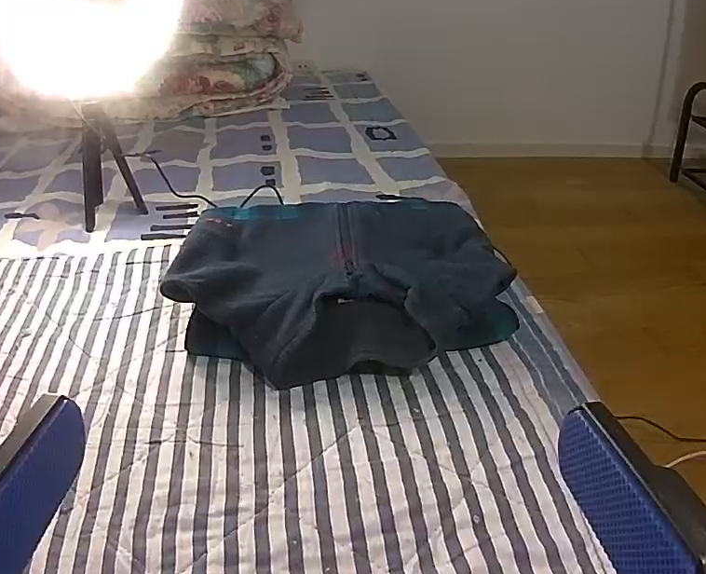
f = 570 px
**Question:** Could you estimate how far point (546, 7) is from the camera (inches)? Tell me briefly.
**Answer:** About 62.6in.

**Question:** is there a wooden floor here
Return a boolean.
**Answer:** True

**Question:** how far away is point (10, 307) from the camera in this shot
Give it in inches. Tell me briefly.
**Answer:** The depth is 22.6in.

